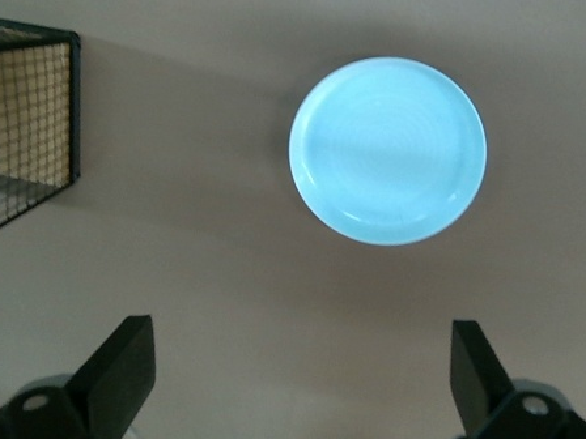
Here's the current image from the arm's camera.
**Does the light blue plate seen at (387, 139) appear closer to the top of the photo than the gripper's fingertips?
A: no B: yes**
B

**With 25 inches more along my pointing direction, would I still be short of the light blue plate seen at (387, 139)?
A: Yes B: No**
B

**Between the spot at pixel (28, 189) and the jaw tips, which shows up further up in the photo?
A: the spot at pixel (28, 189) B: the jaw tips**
A

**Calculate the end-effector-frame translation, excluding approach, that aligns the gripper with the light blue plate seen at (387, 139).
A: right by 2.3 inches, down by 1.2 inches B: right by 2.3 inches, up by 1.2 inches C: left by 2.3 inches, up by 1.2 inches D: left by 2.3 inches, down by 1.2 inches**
B

